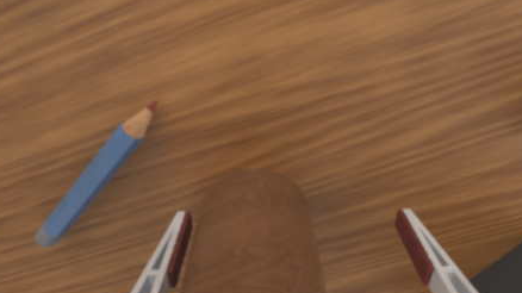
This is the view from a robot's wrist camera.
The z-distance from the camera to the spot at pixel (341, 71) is 117 mm.
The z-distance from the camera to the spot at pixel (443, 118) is 126 mm.
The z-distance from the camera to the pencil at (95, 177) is 128 mm.
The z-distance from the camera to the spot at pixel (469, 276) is 173 mm.
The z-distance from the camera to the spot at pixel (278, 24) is 109 mm.
